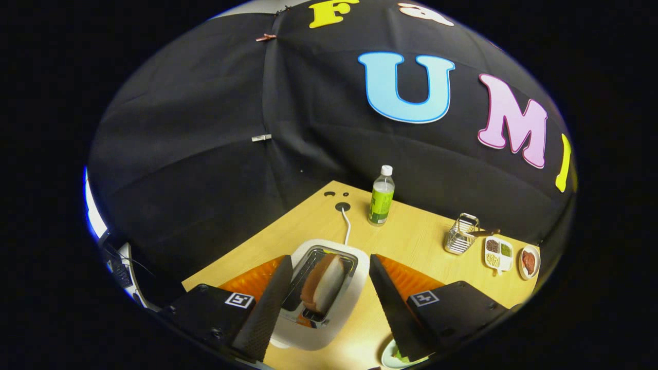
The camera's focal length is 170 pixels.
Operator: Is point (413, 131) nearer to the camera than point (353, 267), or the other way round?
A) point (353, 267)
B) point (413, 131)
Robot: A) point (353, 267)
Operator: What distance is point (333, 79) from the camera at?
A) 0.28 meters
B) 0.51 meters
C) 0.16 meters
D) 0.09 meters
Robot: B) 0.51 meters
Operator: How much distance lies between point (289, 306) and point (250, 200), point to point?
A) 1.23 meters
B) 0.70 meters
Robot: B) 0.70 meters
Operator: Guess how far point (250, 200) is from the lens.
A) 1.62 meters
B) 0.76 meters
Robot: B) 0.76 meters
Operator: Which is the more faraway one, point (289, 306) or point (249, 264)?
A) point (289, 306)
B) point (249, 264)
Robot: B) point (249, 264)
